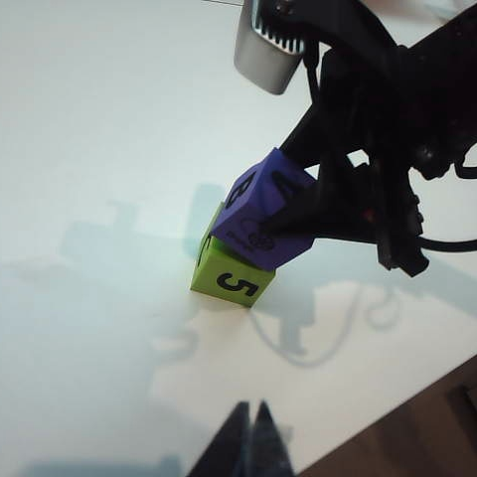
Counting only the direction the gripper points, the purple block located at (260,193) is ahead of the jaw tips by 19 cm.
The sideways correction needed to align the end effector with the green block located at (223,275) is 5 cm to the left.
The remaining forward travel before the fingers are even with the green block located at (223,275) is 21 cm.
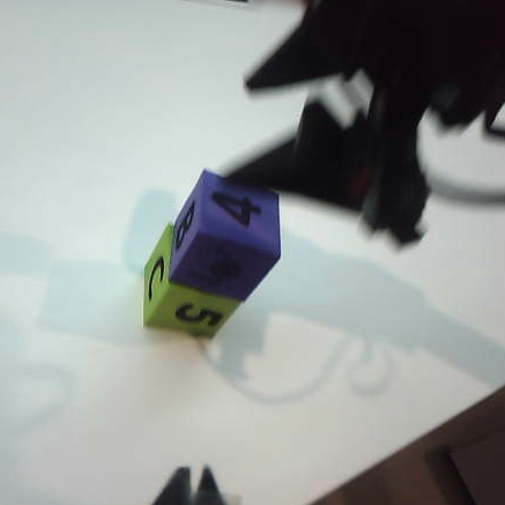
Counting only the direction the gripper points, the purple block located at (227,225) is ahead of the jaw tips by 20 cm.
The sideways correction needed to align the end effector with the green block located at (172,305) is 4 cm to the left.
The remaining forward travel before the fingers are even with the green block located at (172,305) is 21 cm.
